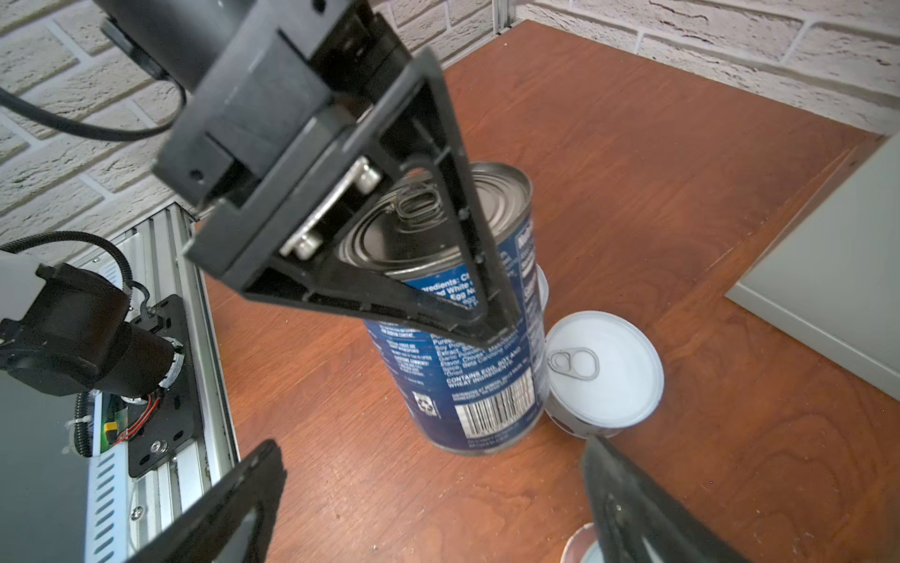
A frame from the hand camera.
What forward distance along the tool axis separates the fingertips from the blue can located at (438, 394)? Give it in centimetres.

3.5

